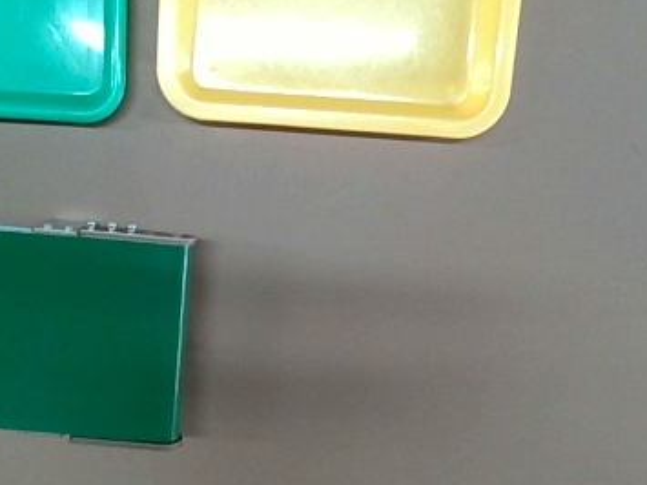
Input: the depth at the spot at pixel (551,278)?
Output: 589 millimetres
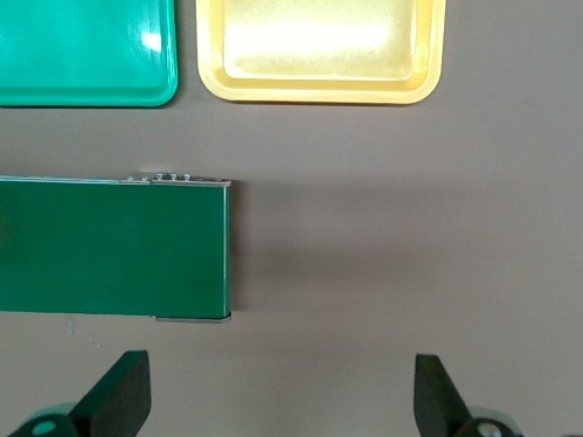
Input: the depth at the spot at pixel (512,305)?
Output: 570 millimetres
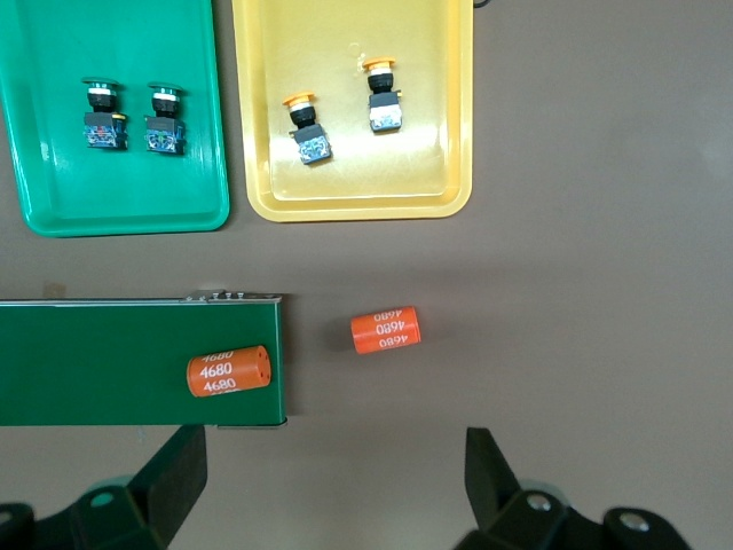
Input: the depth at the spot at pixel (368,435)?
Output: 605 millimetres
